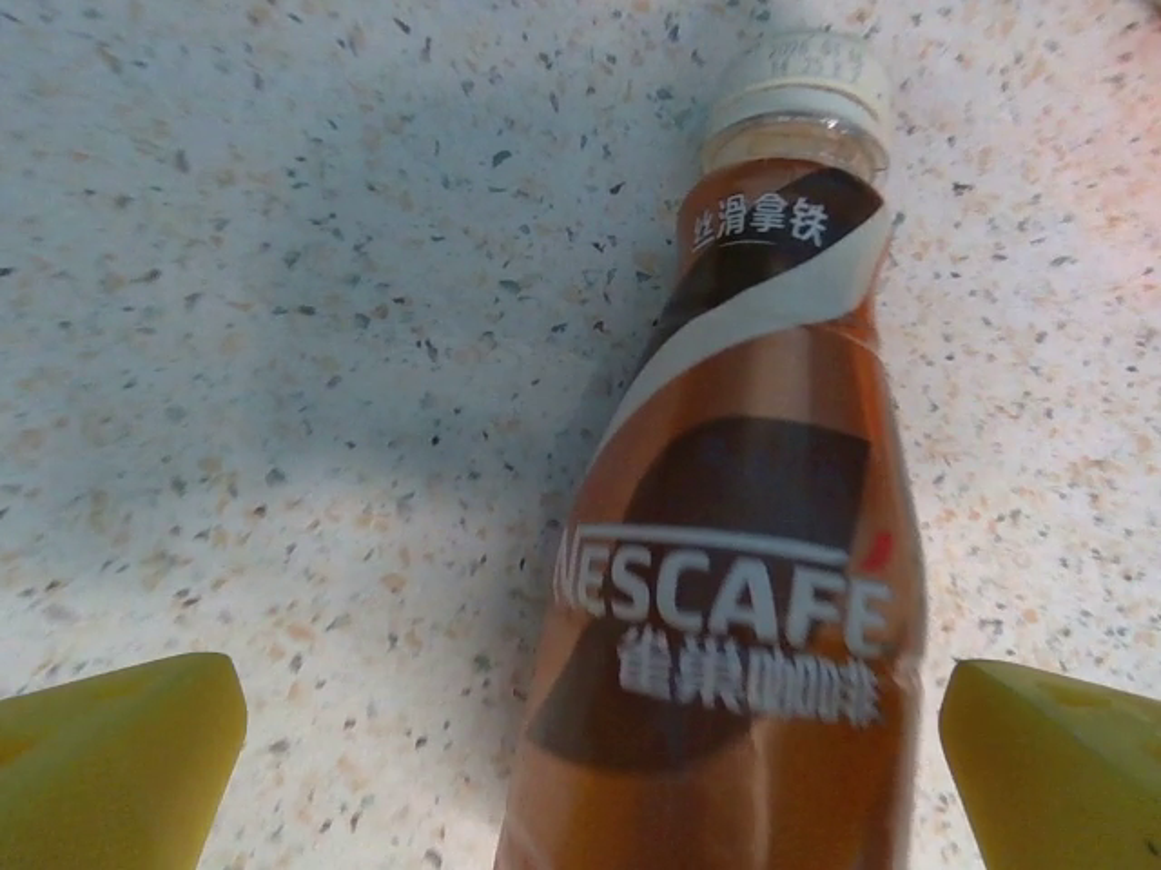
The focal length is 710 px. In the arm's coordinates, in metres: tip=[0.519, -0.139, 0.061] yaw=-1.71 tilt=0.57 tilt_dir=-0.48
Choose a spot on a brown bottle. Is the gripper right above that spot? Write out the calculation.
Brown bottle: pixel (722, 702)
Spot straight below the gripper: (590, 693)
Error right in the picture ~ 0.013 m
Error up in the picture ~ 0.002 m
Picture right, in the arm's axes = (cos(yaw), sin(yaw)) = (cos(-1.71), sin(-1.71)) = (-0.139, -0.990)
Picture up, in the arm's axes = (-sin(yaw), cos(yaw)) = (0.990, -0.139)
Move = error right * picture right + error up * picture up = 0.013 * (-0.139, -0.990) + 0.002 * (0.990, -0.139) = (0.000, -0.013) m
New position = tip + move = (0.519, -0.139) + (0.000, -0.013) = (0.519, -0.152) m
Length of the move = sqrt(0.000**2 + (-0.013)**2) = 0.013 m
Lined up (within 0.02 m)? 0.013 < 0.02, so yes
